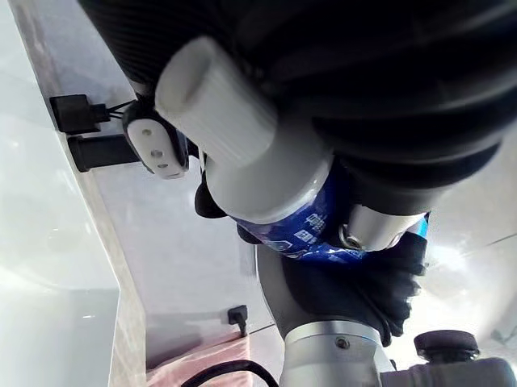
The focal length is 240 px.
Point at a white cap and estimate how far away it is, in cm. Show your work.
Position in the image: (205, 97)
Edges: (187, 135), (245, 78)
Size in pixels = √((245 - 187)² + (135 - 78)²) = 81 px
Physical size ≈ 1.8 cm
Distance from the camera = focal length × physical size / size in pixels = 240 × 1.8 / 81 = 5.3 cm
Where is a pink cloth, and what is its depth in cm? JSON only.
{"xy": [178, 370], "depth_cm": 58.5}
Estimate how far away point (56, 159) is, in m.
0.27
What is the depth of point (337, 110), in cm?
5.4
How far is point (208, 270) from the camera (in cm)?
55.3
